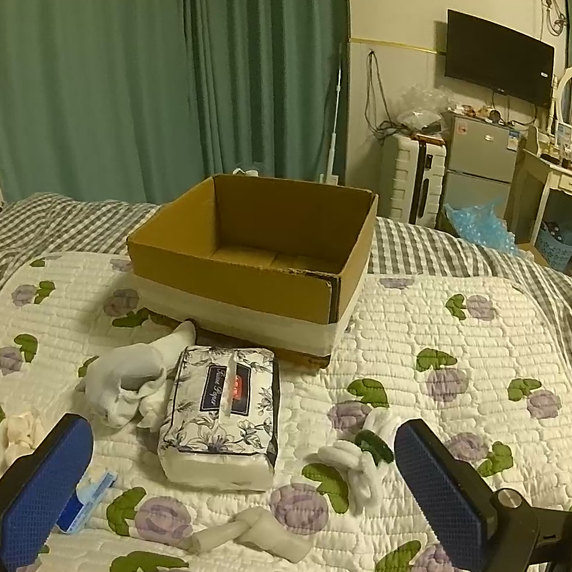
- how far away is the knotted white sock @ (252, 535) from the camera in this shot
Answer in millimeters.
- 228 millimeters
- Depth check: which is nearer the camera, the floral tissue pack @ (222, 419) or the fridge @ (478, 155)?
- the floral tissue pack
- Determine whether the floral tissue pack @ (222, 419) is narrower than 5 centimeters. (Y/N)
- N
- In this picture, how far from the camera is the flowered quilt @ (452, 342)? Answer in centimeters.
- 35.5 centimeters
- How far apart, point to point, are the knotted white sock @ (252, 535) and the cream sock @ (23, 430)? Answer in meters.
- 0.227 meters
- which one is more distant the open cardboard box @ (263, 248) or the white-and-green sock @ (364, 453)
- the open cardboard box
